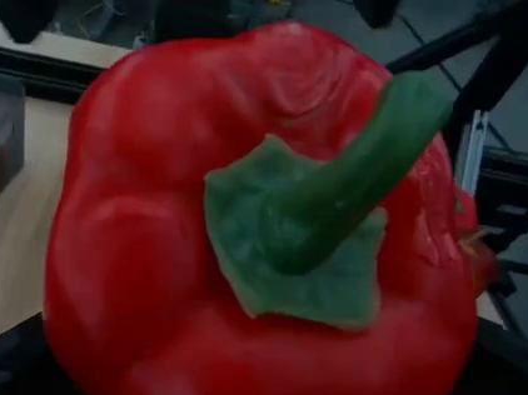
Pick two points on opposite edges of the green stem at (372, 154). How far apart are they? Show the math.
Real size: about 3.3 cm
Edges: (266, 256), (437, 93)
Apparent size = sqrt((437 - 266)^2 + (256 - 93)^2) = 236 px
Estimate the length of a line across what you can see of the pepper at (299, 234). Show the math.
Real size: about 6.8 cm
Edges: (46, 268), (454, 214)
Apparent size = sqrt((454 - 46)^2 + (268 - 214)^2) = 412 px
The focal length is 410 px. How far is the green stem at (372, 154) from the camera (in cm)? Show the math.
Depth = focal length * real size / apparent size = 410 * 3.3 / 236 = 5.7 cm
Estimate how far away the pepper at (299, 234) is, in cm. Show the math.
Depth = focal length * real size / apparent size = 410 * 6.8 / 412 = 6.8 cm
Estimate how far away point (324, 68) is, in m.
0.068
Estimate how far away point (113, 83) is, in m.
0.066
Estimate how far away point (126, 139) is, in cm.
6.3
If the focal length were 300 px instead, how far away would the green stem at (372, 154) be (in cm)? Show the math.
Depth = focal length * real size / apparent size = 300 * 3.3 / 236 = 4.2 cm
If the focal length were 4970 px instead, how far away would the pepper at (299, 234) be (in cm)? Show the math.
Depth = focal length * real size / apparent size = 4970 * 6.8 / 412 = 82.0 cm
